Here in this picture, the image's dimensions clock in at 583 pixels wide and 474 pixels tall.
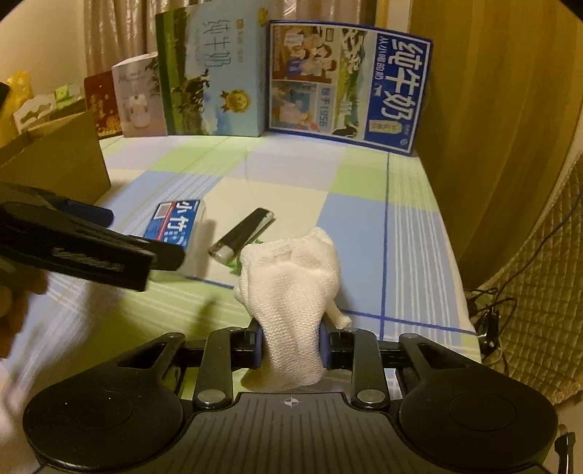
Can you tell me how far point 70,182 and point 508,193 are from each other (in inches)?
35.33

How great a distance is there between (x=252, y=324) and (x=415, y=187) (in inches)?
13.53

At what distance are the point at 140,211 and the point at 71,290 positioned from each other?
13.7cm

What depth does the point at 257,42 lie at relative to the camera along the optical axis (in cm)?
35.3

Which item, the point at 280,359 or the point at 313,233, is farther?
the point at 313,233

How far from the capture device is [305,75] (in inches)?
16.11

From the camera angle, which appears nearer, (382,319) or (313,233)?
(313,233)

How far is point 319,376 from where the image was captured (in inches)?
4.84

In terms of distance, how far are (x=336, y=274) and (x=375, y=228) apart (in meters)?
0.17

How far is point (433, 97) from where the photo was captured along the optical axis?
442mm

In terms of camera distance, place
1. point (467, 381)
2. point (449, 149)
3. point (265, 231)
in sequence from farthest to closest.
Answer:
point (449, 149)
point (265, 231)
point (467, 381)

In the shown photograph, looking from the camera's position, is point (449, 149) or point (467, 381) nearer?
point (467, 381)

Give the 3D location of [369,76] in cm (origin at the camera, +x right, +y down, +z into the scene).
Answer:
(13.4, -29.7, 37.8)

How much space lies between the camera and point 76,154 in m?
0.26

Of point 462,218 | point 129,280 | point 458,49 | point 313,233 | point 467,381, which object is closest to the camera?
point 467,381

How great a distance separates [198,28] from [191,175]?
0.913 ft

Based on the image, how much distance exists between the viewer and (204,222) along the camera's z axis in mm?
292

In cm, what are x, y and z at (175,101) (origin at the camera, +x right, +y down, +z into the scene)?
(-22.5, -29.8, 44.5)

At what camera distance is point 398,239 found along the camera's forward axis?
0.918 ft

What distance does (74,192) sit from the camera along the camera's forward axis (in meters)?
0.28

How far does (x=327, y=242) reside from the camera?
0.498ft

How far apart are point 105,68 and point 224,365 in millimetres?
2150

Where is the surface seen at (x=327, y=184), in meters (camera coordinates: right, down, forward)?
(0.050, -0.092, 0.357)
